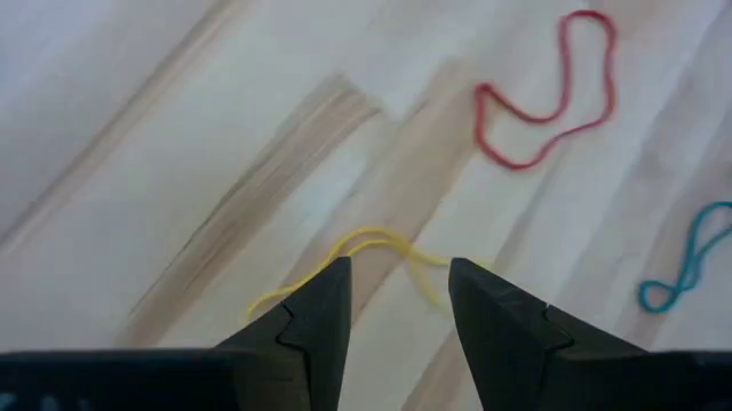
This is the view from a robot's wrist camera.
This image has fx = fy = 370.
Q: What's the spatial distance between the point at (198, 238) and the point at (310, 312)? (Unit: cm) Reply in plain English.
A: I'd say 12.5cm.
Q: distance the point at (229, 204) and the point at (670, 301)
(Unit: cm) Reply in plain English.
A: Close to 28.8cm.
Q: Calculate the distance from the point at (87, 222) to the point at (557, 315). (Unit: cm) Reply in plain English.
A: Roughly 18.6cm in a straight line.
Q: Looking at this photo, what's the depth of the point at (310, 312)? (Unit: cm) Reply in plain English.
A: I'd say 7.0cm.
